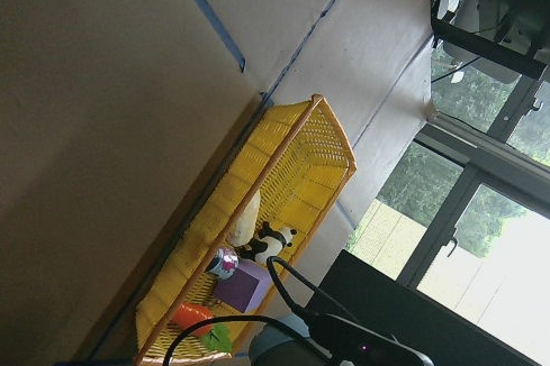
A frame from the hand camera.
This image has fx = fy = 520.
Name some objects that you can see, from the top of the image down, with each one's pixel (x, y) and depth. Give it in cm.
panda plush toy: [269, 241], 81.2 cm
purple box: [245, 290], 78.3 cm

